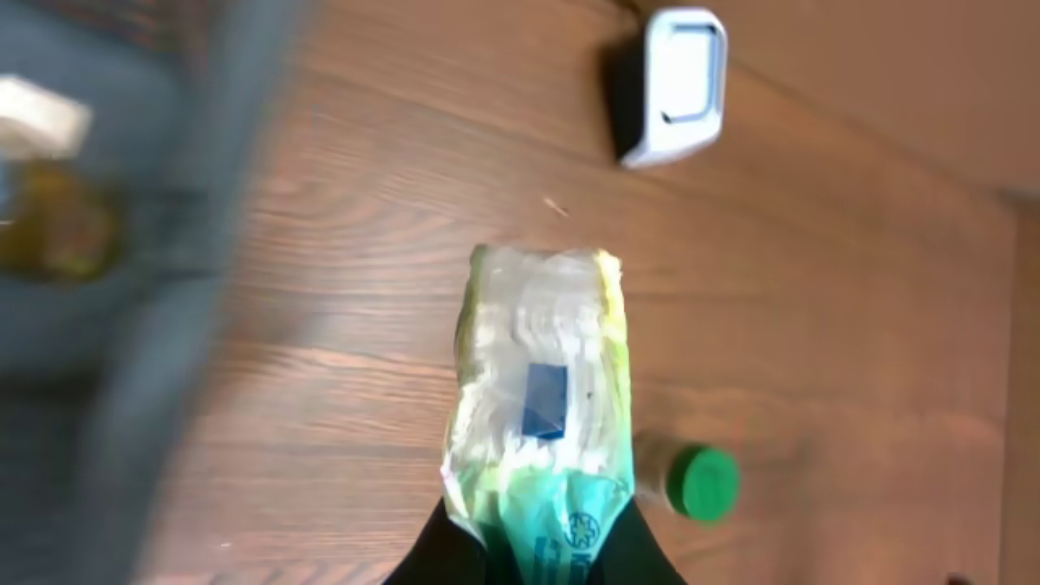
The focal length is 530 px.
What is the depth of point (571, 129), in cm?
50.6
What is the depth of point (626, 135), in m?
0.514
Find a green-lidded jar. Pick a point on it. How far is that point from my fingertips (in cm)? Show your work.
Where the fingertips would meet: at (515, 480), depth ≈ 9.5 cm
Green-lidded jar: at (688, 472), depth ≈ 45.7 cm
Ahead = object depth - fingertip depth = 45.7 - 9.5 = 36.2 cm
Right of the fingertips ≈ 14.6 cm
Down from the fingertips ≈ 12.1 cm
Distance = √(ahead² + right² + down²) = √(36.2² + 14.6² + 12.1²) = 40.9 cm
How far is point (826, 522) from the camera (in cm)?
66.7
